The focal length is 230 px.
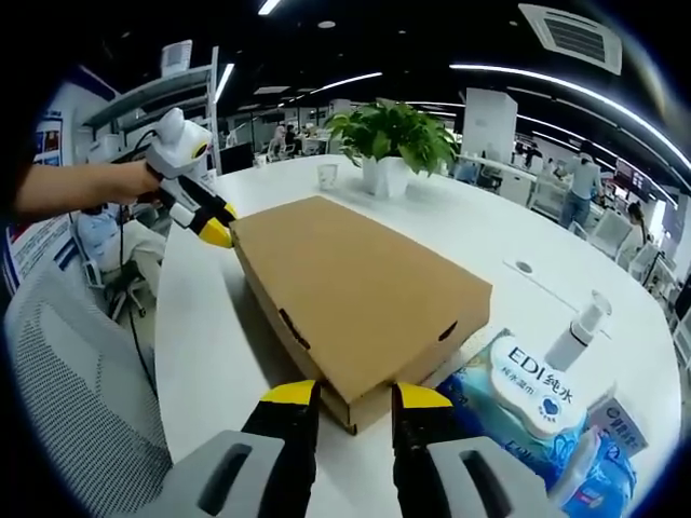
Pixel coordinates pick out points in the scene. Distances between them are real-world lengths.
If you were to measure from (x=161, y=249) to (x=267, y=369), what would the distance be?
5.263 feet

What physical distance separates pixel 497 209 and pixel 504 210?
0.122 feet

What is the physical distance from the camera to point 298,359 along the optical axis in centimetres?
14.9

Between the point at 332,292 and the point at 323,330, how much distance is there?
0.04m

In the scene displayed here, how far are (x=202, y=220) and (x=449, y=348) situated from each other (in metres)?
0.29

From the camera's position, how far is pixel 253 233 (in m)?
0.24

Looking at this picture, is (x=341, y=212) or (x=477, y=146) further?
(x=477, y=146)

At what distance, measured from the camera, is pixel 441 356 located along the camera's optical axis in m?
0.15

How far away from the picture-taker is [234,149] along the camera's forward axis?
78.22 inches

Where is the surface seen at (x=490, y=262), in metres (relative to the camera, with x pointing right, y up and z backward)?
(0.253, 0.027, -0.375)

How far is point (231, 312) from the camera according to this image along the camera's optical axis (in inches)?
10.50

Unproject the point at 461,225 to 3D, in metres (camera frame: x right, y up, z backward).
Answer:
(0.262, 0.129, -0.513)

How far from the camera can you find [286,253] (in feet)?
0.68

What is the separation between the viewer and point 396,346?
0.12m

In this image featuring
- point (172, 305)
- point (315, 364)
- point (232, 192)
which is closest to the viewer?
point (315, 364)

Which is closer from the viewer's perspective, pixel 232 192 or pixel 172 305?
pixel 172 305

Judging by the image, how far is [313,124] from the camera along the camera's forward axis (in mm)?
5235

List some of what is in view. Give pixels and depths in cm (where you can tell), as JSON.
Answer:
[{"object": "white pump bottle", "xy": [572, 332]}, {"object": "white pot", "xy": [387, 177], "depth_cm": 61.5}, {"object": "grey mesh office chair", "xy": [76, 399]}, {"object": "box", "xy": [356, 302], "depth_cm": 15.4}]
